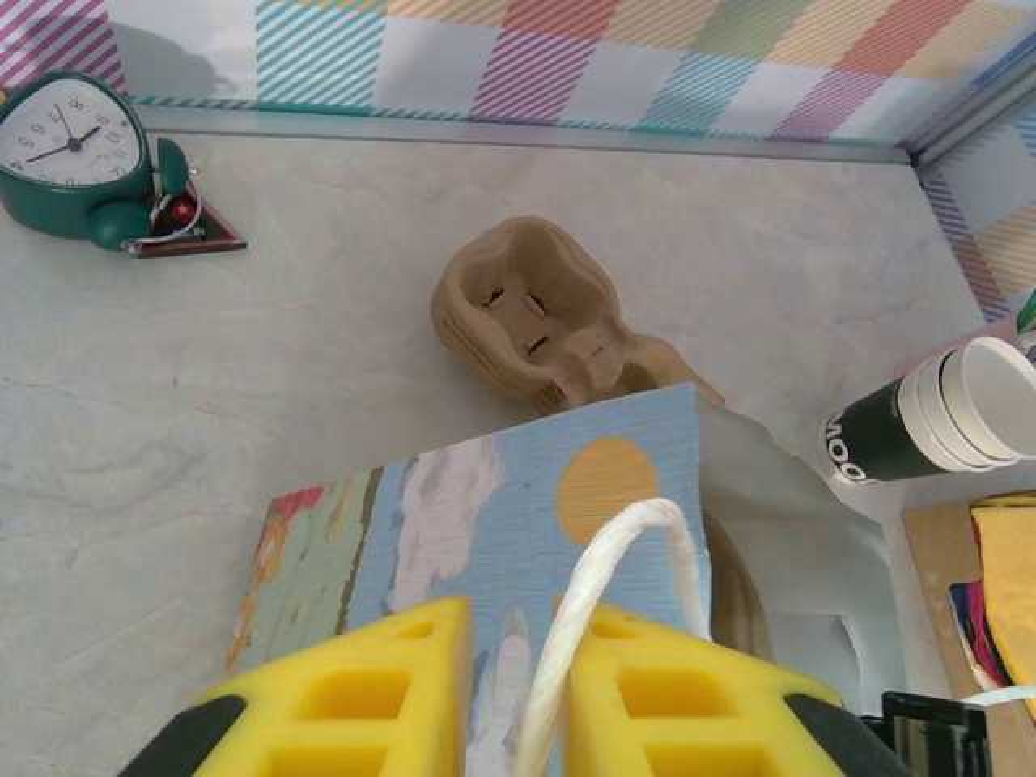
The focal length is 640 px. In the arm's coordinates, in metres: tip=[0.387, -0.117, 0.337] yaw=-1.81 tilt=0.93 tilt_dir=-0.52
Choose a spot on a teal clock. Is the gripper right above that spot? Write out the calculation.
Teal clock: at (81, 178)
Where the gripper would land: (323, 665)
Gap right in the picture: about -0.169 m
Gap up in the picture: about 0.256 m
Picture right, in the arm's axes = (cos(yaw), sin(yaw)) = (cos(-1.81), sin(-1.81)) = (-0.237, -0.972)
Picture up, in the arm's axes = (-sin(yaw), cos(yaw)) = (0.972, -0.237)
Move = gap right * picture right + gap up * picture up = -0.169 * (-0.237, -0.972) + 0.256 * (0.972, -0.237) = (0.289, 0.104) m
Target = tip + move = (0.387, -0.117) + (0.289, 0.104) = (0.676, -0.013) m
Length of the move = sqrt(0.289^2 + 0.104^2) = 0.307 m
Lined up (within 0.02 m)? 0.307 >= 0.02, so no
